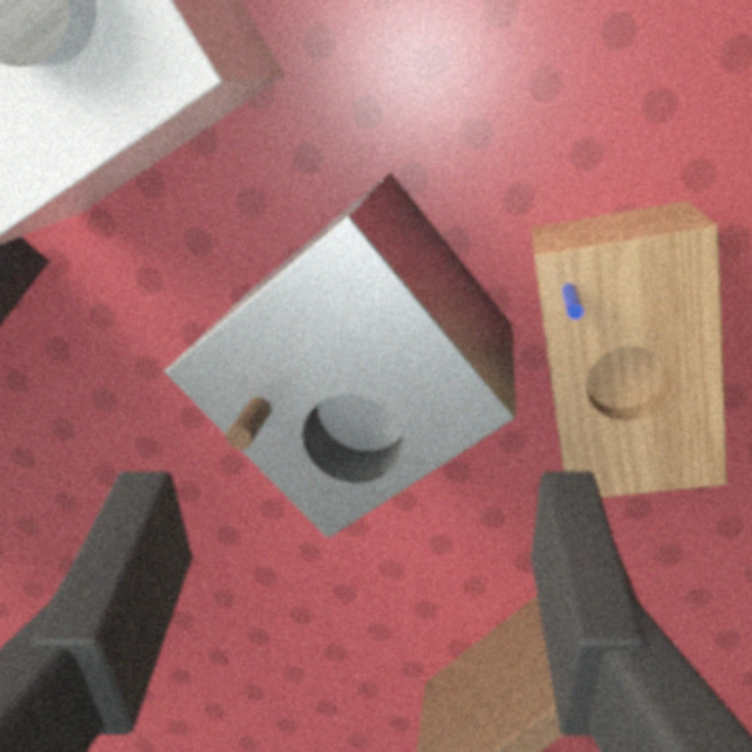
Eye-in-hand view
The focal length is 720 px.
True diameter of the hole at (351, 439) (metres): 0.027
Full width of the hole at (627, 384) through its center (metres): 0.024
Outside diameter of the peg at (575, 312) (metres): 0.004
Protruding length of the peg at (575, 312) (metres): 0.019
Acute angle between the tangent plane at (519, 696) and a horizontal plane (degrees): 90
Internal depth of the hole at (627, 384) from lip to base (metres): 0.009
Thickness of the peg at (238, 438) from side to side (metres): 0.006
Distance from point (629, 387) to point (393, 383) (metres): 0.080
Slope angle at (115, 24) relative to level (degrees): 0
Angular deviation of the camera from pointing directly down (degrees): 26
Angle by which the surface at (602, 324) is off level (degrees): 0
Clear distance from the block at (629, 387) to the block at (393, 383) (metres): 0.010
